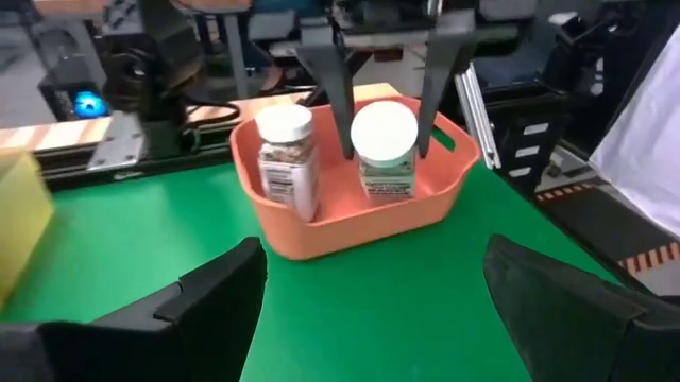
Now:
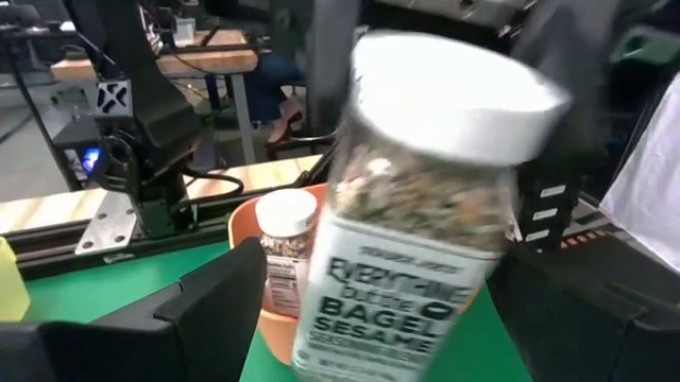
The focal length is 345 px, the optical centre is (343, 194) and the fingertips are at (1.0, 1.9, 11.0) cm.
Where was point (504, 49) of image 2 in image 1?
out of view
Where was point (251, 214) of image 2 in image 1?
[252, 127]
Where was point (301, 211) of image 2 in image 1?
[298, 120]
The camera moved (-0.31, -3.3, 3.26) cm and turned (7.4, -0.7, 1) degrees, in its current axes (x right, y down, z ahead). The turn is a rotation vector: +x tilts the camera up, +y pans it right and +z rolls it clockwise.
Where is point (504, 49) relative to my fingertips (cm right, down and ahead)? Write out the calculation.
In image 1: out of view, so can't triangulate
Estimated depth ≈ 13.6 cm
Right of the camera = (x - centre x) * depth / focal length = (504 - 343) * 13.6 / 345 = 6.3 cm
Down from the camera = (y - centre y) * depth / focal length = (49 - 194) * 13.6 / 345 = -5.7 cm
Offset = (right, down, depth) - fingertips = (6.3, -5.7, 13.6) - (1.0, 1.9, 11.0) = (5.3, -7.6, 2.6) cm
Between the fingers? no
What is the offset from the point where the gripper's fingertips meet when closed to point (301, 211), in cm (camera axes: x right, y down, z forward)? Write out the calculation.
In image 1: (298, 120)
Lens distortion: small
Corrected for the turn = (298, 120) rotated by (-7.4, 0.7, -1) degrees = (302, 166)
Parallax in y = 166 - 211 = -45 px
Pixels from centre = 166 - 194 = -28 px
Depth = (focal length * move down - pixels from centre * move ahead) / parallax = (345 * (-3.3) - (-28) * 3.26) / (-45) = (-1138.5 - (-91.28)) / (-45) = -1047.22 / (-45) = 23.3 cm
Right of the camera = (x - centre x) * depth / focal length = (301 - 343) * 23.3 / 345 = -2.8 cm
Down from the camera = (y - centre y) * depth / focal length = (211 - 194) * 23.3 / 345 = 1.1 cm
Offset = (right, down, depth) - fingertips = (-2.8, 1.1, 23.3) - (1.0, 1.9, 11.0) = (-3.8, -0.8, 12.3) cm
Between the fingers? no
